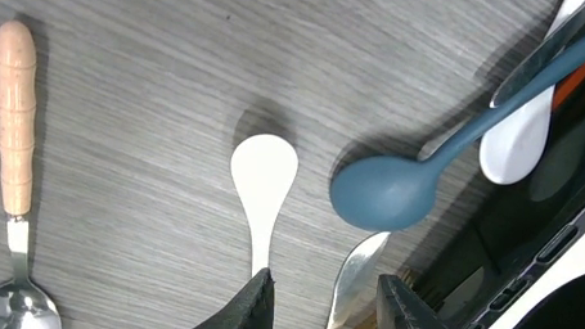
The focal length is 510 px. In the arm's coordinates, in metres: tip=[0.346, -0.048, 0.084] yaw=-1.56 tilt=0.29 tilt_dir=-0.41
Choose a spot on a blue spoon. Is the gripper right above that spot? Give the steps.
Blue spoon: pixel (383, 192)
Spot straight below the gripper: (309, 164)
Gap right in the picture ≈ 0.029 m
Gap up in the picture ≈ -0.007 m
Picture right, in the arm's axes = (cos(yaw), sin(yaw)) = (cos(-1.56), sin(-1.56)) = (0.011, -1.000)
Picture up, in the arm's axes = (-sin(yaw), cos(yaw)) = (1.000, 0.011)
Move = gap right * picture right + gap up * picture up = 0.029 * (0.011, -1.000) + (-0.007) * (1.000, 0.011) = (-0.007, -0.029) m
Target = tip + move = (0.346, -0.048) + (-0.007, -0.029) = (0.339, -0.077) m
Distance to move = sqrt((-0.007)^2 + (-0.029)^2) = 0.030 m
Lined up (within 0.02 m)? 0.030 >= 0.02, so no
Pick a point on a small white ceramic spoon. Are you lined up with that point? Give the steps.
Small white ceramic spoon: pixel (264, 162)
Spot straight below the gripper: (309, 164)
Gap right in the picture ≈ -0.018 m
Gap up in the picture ≈ 0.008 m
Picture right, in the arm's axes = (cos(yaw), sin(yaw)) = (cos(-1.56), sin(-1.56)) = (0.011, -1.000)
Picture up, in the arm's axes = (-sin(yaw), cos(yaw)) = (1.000, 0.011)
Move = gap right * picture right + gap up * picture up = -0.018 * (0.011, -1.000) + 0.008 * (1.000, 0.011) = (0.008, 0.018) m
Target = tip + move = (0.346, -0.048) + (0.008, 0.018) = (0.354, -0.030) m
Distance to move = sqrt(0.008^2 + 0.018^2) = 0.01970 m
Lined up (within 0.02 m)? 0.01970 < 0.02, so yes
